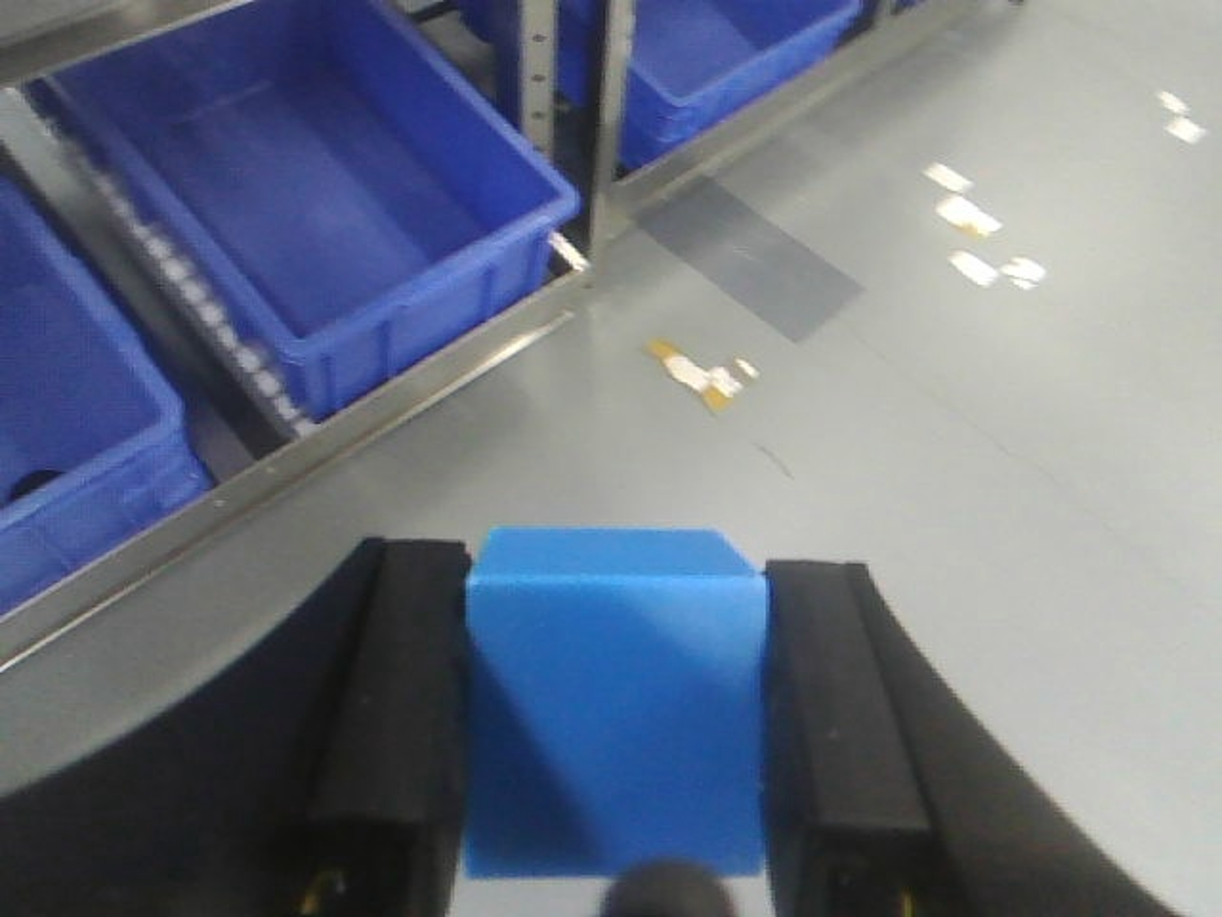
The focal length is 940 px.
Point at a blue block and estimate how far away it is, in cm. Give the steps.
Pixel: (615, 717)
Endpoints: (613, 874), (616, 527)
Apparent size = sqrt((616 - 613)^2 + (874 - 527)^2) = 347 px
True size ≈ 4.5 cm
Depth = focal length * true size / apparent size = 940 * 4.5 / 347 = 12.2 cm
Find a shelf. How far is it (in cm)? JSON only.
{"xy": [392, 405], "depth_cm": 107.8}
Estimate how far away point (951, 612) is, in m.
1.172
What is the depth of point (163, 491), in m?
0.943
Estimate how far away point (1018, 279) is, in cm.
151.2
